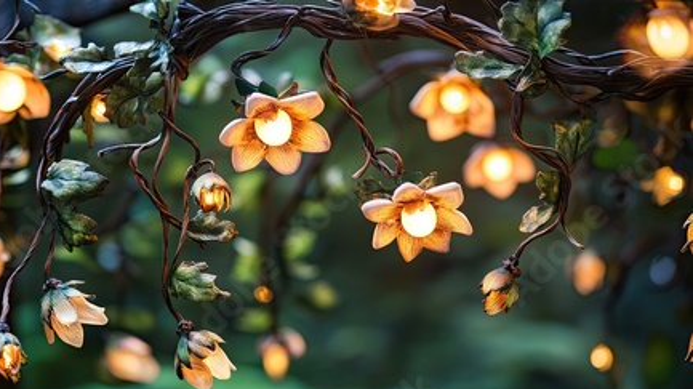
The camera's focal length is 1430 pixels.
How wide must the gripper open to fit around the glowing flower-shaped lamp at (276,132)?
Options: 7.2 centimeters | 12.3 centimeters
7.2 centimeters
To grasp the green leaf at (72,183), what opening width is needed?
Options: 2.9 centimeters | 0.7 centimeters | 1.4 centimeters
2.9 centimeters
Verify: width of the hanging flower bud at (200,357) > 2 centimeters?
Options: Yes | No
Yes
